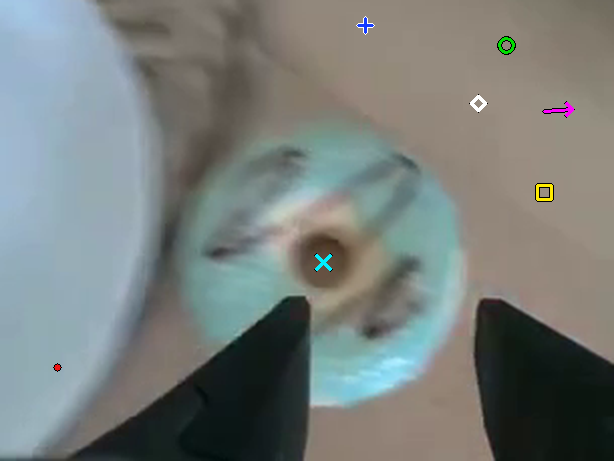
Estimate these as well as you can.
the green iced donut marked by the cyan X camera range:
7.3 inches
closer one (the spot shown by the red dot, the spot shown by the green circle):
the spot shown by the red dot
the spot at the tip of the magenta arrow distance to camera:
8.9 inches
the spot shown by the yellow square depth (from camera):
8.6 inches
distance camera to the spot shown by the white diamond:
8.9 inches
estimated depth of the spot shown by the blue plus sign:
9.1 inches
